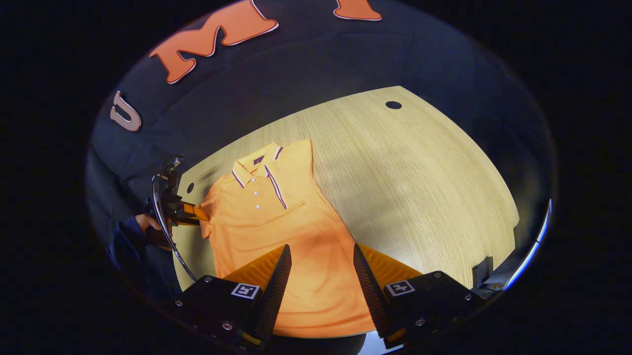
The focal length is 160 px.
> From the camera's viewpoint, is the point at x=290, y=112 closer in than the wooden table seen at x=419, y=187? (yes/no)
no
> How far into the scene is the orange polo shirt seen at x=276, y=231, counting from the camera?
around 30.8 centimetres
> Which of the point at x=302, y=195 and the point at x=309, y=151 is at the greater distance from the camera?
the point at x=309, y=151
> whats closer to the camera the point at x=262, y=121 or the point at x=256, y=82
the point at x=256, y=82
